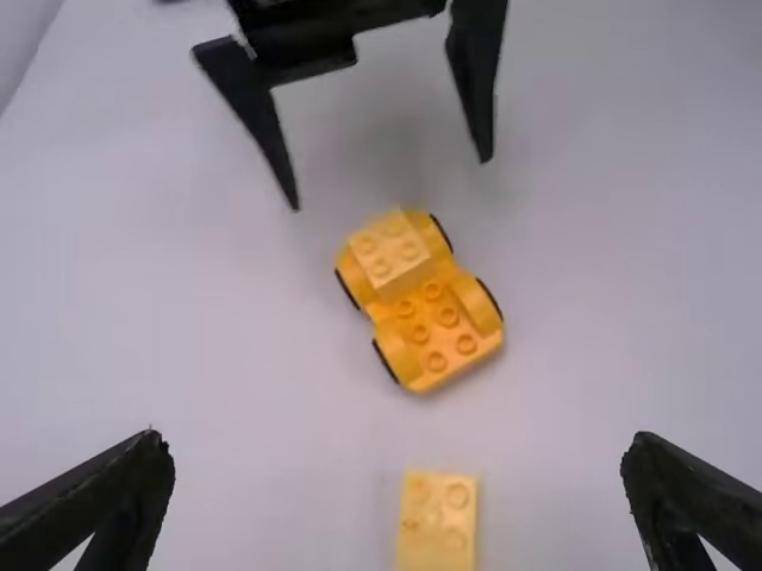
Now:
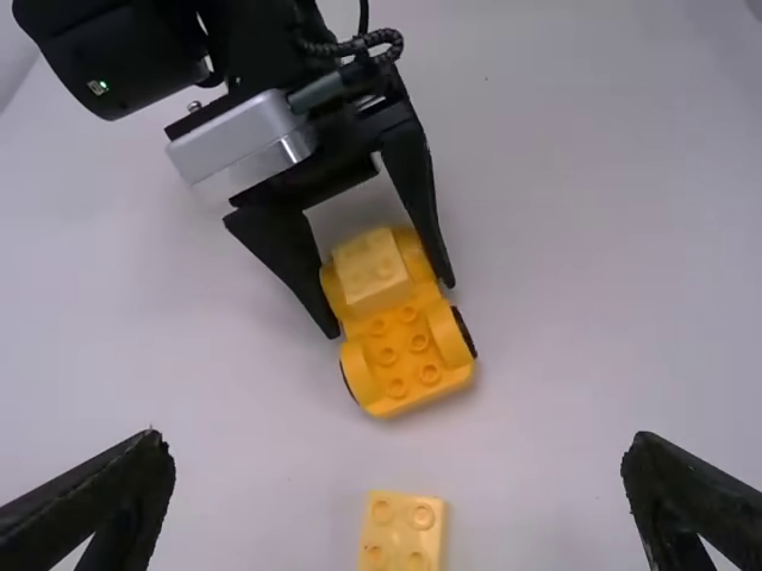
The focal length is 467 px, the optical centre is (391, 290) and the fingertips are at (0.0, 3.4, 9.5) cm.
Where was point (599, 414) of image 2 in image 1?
[623, 394]
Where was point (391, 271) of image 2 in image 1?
[414, 252]
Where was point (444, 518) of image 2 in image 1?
[478, 496]
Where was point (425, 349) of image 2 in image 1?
[456, 321]
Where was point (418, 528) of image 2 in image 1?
[454, 508]
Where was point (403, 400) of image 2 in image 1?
[442, 372]
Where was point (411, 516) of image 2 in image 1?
[447, 496]
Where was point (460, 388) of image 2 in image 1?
[491, 355]
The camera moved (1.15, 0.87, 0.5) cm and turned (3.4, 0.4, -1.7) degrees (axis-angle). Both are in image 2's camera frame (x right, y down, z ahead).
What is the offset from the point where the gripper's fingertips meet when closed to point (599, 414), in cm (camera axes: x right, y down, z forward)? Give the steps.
Match in image 1: (623, 394)
Lens distortion: small
Corrected for the turn = (623, 394) rotated by (-3.4, -0.4, 1.7) degrees = (619, 430)
Shift in x = 619 - 599 = 20 px
Pixels from centre = 619 - 391 = 228 px
Depth = (focal length * move right - pixels from centre * move ahead) / shift = (467 * 1.15 - 228 * 0.5) / 20 = (537.05 - 114) / 20 = 423.05 / 20 = 21.2 cm
Right of the camera = (x - centre x) * depth / focal length = (599 - 391) * 21.2 / 467 = 9.4 cm
Down from the camera = (y - centre y) * depth / focal length = (414 - 290) * 21.2 / 467 = 5.6 cm
From the fingertips = (right, down, depth) - fingertips = (9.4, 5.6, 21.2) - (0.0, 3.4, 9.5) = (9.4, 2.2, 11.7) cm
Would closing now pinch that exact spot? no
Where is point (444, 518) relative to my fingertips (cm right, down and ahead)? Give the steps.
Match in image 1: (478, 496)
Lens distortion: small
Corrected for the turn = (478, 496) rotated by (-3.4, -0.4, 1.7) degrees = (470, 532)
Shift in x = 470 - 444 = 26 px
Pixels from centre = 470 - 391 = 79 px
Depth = (focal length * move right - pixels from centre * move ahead) / shift = (467 * 1.15 - 79 * 0.5) / 26 = (537.05 - 39.5) / 26 = 497.55 / 26 = 19.1 cm
Right of the camera = (x - centre x) * depth / focal length = (444 - 391) * 19.1 / 467 = 2.2 cm
Down from the camera = (y - centre y) * depth / focal length = (518 - 290) * 19.1 / 467 = 9.3 cm
From the fingertips = (right, down, depth) - fingertips = (2.2, 9.3, 19.1) - (0.0, 3.4, 9.5) = (2.2, 5.9, 9.6) cm
Would closing now pinch that exact spot? no
